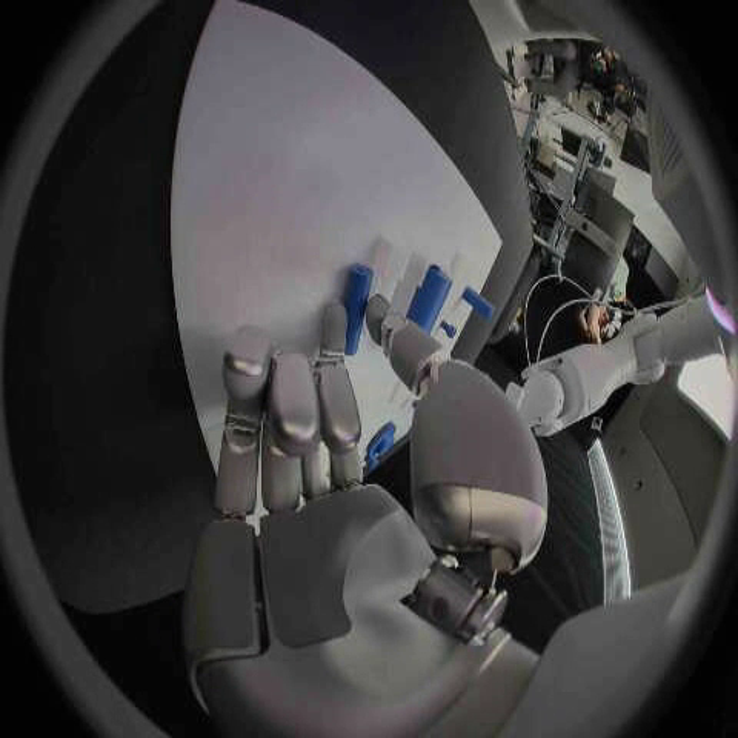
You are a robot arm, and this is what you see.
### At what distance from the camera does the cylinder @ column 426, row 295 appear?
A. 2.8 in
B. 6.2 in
B

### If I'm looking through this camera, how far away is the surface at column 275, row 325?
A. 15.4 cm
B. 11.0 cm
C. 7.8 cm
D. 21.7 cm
B

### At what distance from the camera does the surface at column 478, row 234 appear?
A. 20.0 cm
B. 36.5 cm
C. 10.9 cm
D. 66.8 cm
A

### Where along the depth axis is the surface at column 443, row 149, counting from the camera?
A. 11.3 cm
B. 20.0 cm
A

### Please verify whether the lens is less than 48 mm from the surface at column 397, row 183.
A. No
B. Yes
A

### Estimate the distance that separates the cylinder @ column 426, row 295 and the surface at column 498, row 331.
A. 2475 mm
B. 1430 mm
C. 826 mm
B

